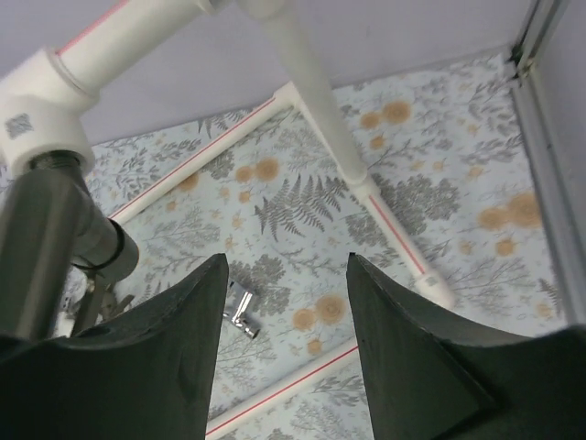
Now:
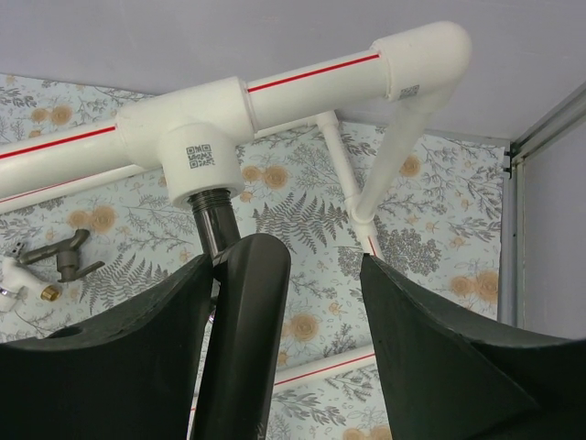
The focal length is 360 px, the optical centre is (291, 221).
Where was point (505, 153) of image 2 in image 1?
[507, 60]
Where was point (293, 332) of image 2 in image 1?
[320, 317]
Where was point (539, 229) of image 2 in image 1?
[572, 127]
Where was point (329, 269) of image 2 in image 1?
[341, 243]
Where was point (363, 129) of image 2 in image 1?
[341, 93]
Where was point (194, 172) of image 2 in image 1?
[15, 142]
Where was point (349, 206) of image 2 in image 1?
[340, 172]
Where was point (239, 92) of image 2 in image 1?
[45, 56]
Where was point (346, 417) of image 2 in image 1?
hidden
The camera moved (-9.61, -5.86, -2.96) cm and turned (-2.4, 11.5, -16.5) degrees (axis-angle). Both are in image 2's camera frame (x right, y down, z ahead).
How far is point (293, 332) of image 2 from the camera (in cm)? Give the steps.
Same point in image 1: (320, 317)
Lens distortion: small
With the camera's turn undone = (320, 317) rotated by (2.4, -11.5, 16.5) degrees = (222, 296)
Parallax in x = 222 − 293 = -71 px
Pixels from centre = 222 − 291 = -69 px
Depth = (focal length × move right − pixels from centre × move ahead) / parallax = (360 × (-9.61) − (-69) × (-2.96)) / (-71) = (-3459.6 − 204.24) / (-71) = -3663.84 / (-71) = 51.6 cm
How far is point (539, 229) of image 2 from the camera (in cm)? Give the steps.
Same point in image 1: (572, 127)
Lens distortion: small
With the camera's turn undone = (572, 127) rotated by (2.4, -11.5, 16.5) degrees = (487, 188)
Parallax in x = 487 − 539 = -52 px
Pixels from centre = 487 − 291 = 196 px
Depth = (focal length × move right − pixels from centre × move ahead) / parallax = (360 × (-9.61) − 196 × (-2.96)) / (-52) = (-3459.6 − (-580.16)) / (-52) = -2879.44 / (-52) = 55.4 cm
